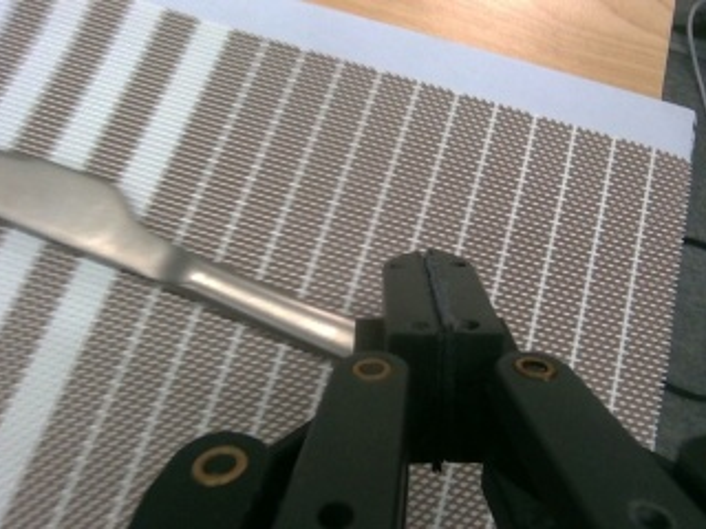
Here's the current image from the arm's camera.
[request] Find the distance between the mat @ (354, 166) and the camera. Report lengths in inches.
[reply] ~5.7 in
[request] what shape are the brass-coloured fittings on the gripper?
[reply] They're round rings.
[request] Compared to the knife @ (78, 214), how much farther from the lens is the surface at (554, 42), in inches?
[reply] ~1.7 in
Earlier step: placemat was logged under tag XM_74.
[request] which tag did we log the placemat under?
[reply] It was logged under tag XM_74.
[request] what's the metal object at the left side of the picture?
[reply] a table knife
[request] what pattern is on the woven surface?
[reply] It has brown and white stripes, wide on the left and thin toward the right.
